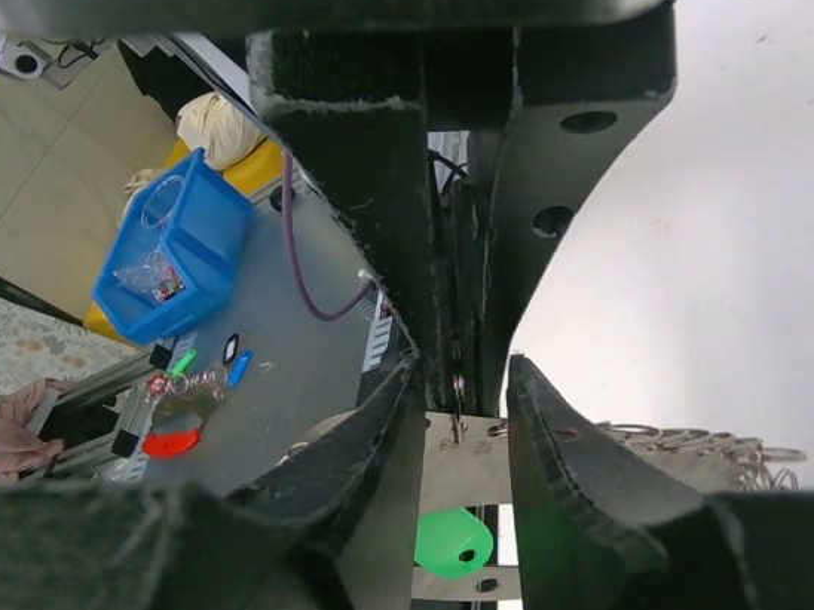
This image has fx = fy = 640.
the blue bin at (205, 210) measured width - 9.7 in
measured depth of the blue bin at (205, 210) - 34.4 in
